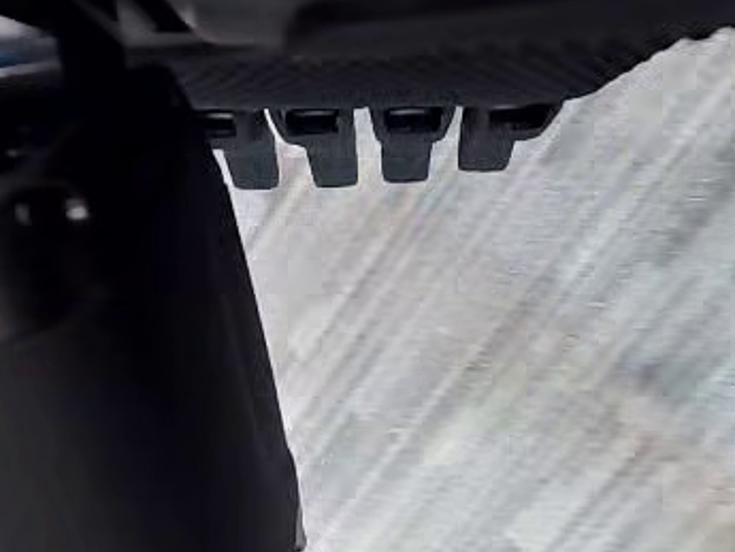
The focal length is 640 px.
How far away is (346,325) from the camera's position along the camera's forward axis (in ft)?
2.200

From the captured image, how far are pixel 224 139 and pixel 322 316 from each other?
589 millimetres

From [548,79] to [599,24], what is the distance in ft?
0.043

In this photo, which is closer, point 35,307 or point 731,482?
point 35,307

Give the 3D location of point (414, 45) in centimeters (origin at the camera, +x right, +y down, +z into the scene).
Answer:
(0.4, -2.2, 6.1)

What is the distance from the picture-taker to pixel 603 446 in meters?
0.567

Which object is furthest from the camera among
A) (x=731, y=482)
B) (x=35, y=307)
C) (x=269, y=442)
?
(x=731, y=482)

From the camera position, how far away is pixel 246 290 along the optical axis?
72mm

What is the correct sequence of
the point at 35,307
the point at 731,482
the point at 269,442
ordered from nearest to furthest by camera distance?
the point at 35,307 → the point at 269,442 → the point at 731,482

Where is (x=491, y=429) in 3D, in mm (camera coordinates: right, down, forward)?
(113, 143, 605)

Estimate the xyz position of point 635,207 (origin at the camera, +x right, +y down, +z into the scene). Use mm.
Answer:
(229, -58, 564)

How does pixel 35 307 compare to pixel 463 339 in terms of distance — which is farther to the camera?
pixel 463 339

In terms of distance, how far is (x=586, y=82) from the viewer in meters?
0.072

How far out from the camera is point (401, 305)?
64.5cm

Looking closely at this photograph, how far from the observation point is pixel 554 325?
0.586m

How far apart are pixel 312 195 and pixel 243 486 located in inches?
25.56

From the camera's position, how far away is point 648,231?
559 millimetres

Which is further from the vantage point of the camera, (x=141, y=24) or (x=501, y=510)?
(x=501, y=510)

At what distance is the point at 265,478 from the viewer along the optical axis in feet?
0.216

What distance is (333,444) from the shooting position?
26.40 inches

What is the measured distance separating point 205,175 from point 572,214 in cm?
55.9

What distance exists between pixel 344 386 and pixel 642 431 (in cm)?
28.0

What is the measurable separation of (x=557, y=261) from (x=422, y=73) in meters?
0.543
